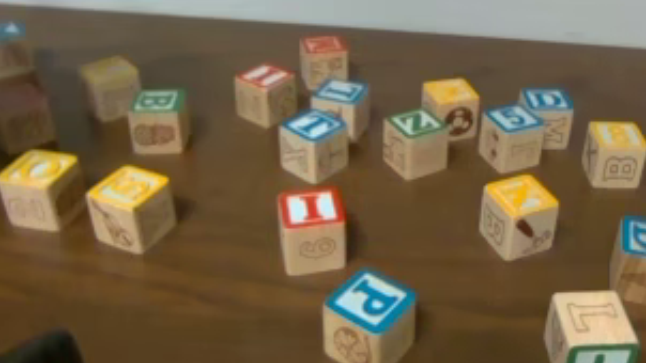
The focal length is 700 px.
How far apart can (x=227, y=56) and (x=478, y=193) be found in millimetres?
257

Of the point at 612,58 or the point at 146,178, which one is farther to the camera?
the point at 612,58

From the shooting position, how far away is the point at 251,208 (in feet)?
1.33

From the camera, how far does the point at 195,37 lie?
0.60m

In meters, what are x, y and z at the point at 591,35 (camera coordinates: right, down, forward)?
(0.237, -0.129, 0.580)

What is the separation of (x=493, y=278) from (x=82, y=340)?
19.4 cm

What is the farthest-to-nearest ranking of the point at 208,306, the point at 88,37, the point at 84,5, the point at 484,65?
the point at 84,5, the point at 88,37, the point at 484,65, the point at 208,306

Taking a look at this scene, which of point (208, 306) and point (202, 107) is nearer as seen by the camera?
point (208, 306)

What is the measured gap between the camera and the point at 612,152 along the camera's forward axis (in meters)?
0.40

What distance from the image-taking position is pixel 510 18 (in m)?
0.58

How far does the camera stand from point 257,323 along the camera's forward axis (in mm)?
333

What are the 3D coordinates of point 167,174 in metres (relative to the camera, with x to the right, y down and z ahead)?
(-0.091, -0.005, 0.437)

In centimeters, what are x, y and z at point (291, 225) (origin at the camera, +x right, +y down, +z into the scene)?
(-1.3, 2.1, 34.4)

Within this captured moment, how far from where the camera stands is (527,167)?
42.6cm

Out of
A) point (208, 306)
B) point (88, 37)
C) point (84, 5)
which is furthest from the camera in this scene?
point (84, 5)

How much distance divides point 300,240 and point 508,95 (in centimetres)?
24.3

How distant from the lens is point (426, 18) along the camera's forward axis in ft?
1.97

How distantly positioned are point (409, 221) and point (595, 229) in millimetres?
106

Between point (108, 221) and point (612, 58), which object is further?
point (612, 58)

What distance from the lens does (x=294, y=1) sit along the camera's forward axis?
615 millimetres

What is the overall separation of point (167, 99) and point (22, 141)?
0.09 meters

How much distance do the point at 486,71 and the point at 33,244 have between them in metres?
0.34

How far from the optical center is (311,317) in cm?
33.5
